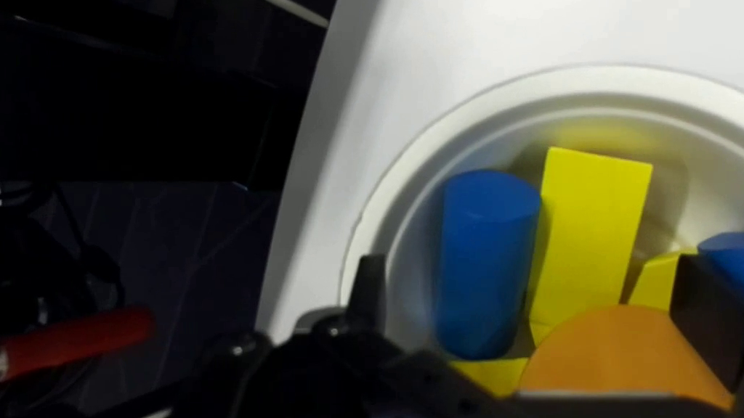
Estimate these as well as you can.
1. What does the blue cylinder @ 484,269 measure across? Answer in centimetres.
about 2.9 cm
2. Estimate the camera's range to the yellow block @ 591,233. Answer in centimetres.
about 16.6 cm
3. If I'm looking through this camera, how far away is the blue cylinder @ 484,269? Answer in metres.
about 0.162 m
